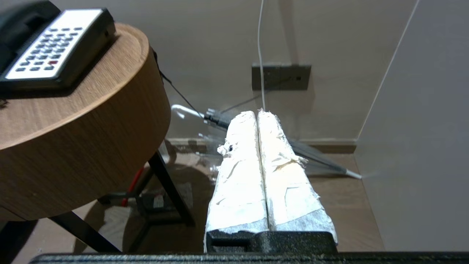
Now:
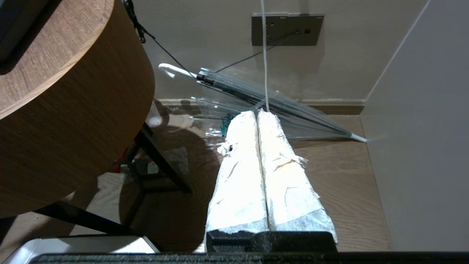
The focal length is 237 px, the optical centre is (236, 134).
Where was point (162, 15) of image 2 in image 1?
[178, 65]
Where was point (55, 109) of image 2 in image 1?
[101, 120]
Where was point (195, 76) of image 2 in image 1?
[202, 116]
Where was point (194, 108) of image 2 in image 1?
[200, 147]
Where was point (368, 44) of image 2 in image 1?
[351, 89]
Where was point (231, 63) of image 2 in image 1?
[234, 105]
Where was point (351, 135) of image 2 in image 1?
[347, 172]
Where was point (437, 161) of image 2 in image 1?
[420, 186]
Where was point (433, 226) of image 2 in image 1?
[427, 250]
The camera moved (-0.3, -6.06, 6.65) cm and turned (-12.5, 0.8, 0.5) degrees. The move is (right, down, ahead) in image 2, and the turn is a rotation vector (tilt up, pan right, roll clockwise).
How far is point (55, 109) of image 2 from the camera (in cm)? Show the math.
Match in image 1: (101, 120)
Lens distortion: small
With the camera's turn undone = (101, 120) rotated by (12.5, -0.8, -0.5) degrees = (91, 68)
Parallax in y = 68 − 109 = -41 px
Pixels from centre = 68 − 134 = -66 px
Depth = (focal length × move down − pixels from centre × move ahead) / parallax = (237 × (-6.06) − (-66) × 6.65) / (-41) = (-1436.22 − (-438.9)) / (-41) = -997.32 / (-41) = 24.3 cm
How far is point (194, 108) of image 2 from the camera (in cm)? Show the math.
Match in image 1: (200, 147)
Lens distortion: small
With the camera's turn undone = (200, 147) rotated by (12.5, -0.8, -0.5) degrees = (196, 95)
Parallax in y = 95 − 108 = -13 px
Pixels from centre = 95 − 134 = -39 px
Depth = (focal length × move down − pixels from centre × move ahead) / parallax = (237 × (-6.06) − (-39) × 6.65) / (-13) = (-1436.22 − (-259.35)) / (-13) = -1176.87 / (-13) = 90.5 cm
